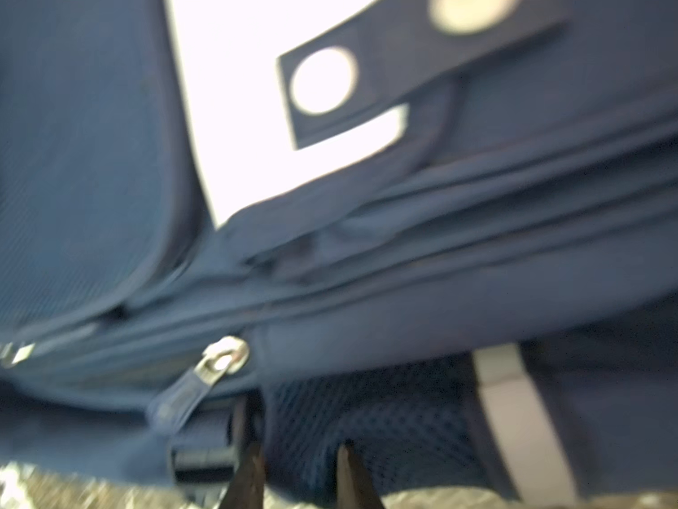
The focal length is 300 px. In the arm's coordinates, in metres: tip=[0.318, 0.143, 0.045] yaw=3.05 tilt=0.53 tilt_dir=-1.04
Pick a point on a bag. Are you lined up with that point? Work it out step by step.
Bag: pixel (376, 185)
Where the gripper would land: (293, 436)
Error right in the image ≈ 0.026 m
Error up in the image ≈ 0.068 m
Image right, in the arm's axes = (cos(yaw), sin(yaw)) = (cos(3.05), sin(3.05)) = (-0.996, 0.091)
Image up, in the arm's axes = (-sin(yaw), cos(yaw)) = (-0.091, -0.996)
Move = error right * image right + error up * image up = 0.026 * (-0.996, 0.091) + 0.068 * (-0.091, -0.996) = (-0.032, -0.065) m
Goal = tip + move = (0.318, 0.143) + (-0.032, -0.065) = (0.286, 0.078) m
Length of the move = sqrt((-0.032)^2 + (-0.065)^2) = 0.072 m
Lined up (within 0.02 m)? 0.072 >= 0.02, so no
